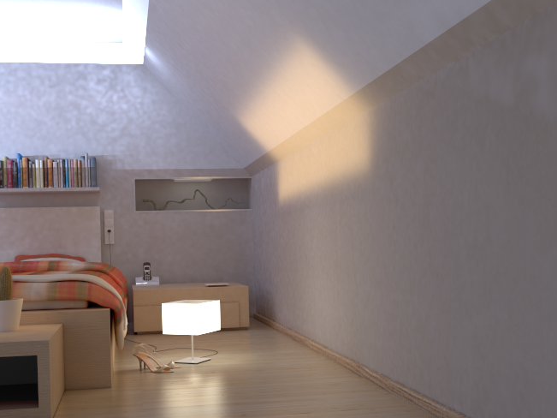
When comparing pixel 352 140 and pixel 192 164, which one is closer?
pixel 352 140

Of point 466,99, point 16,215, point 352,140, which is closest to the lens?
point 466,99

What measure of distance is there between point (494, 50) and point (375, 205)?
1.20 meters

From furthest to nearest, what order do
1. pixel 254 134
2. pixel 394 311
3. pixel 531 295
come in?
pixel 254 134 → pixel 394 311 → pixel 531 295

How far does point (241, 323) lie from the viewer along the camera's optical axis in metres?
5.66

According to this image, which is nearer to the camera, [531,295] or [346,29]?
[531,295]

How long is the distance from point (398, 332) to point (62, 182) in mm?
3847

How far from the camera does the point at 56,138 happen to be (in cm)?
637

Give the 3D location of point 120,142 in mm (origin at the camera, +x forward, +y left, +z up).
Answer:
(6478, 1350, 563)

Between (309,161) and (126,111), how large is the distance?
2.46m

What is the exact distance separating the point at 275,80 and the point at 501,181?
6.90 feet

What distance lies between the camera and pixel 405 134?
120 inches

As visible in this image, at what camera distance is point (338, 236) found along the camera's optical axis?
13.1 ft

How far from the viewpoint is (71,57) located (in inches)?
253

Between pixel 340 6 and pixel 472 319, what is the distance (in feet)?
4.19

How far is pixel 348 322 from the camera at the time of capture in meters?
3.84

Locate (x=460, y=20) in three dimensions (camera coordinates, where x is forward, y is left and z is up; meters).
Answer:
(2.39, -0.56, 0.58)

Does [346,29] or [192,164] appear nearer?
[346,29]

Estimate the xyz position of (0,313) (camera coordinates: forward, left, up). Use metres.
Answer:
(3.08, 1.15, -0.43)

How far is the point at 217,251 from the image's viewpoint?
6593 millimetres

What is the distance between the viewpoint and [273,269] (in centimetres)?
577

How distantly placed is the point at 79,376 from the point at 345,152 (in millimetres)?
1692

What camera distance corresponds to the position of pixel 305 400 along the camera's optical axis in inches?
120
